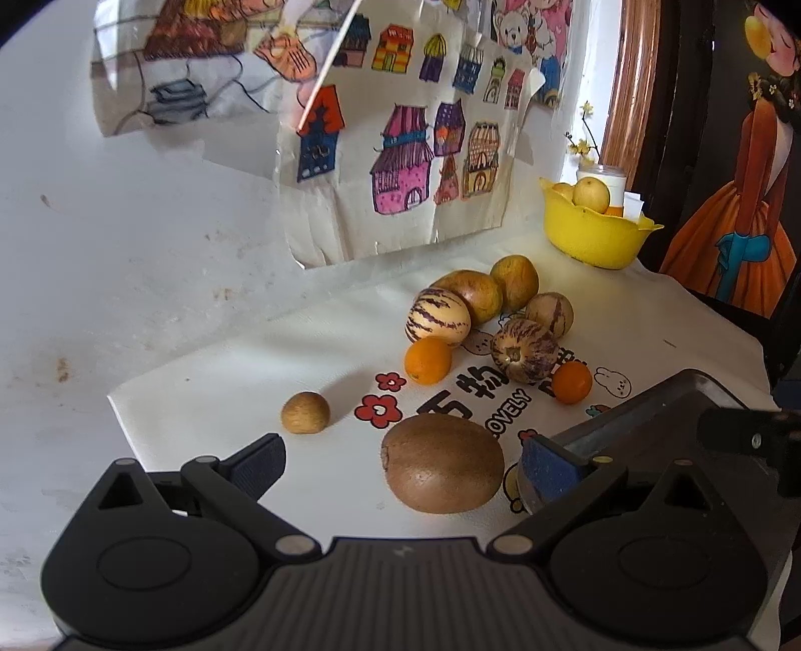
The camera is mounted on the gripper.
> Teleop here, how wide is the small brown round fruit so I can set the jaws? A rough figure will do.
31 mm
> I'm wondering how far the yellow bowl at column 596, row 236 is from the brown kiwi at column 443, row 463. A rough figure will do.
460 mm
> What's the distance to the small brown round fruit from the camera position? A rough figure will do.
211 mm
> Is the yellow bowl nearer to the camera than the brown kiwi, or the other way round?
The brown kiwi
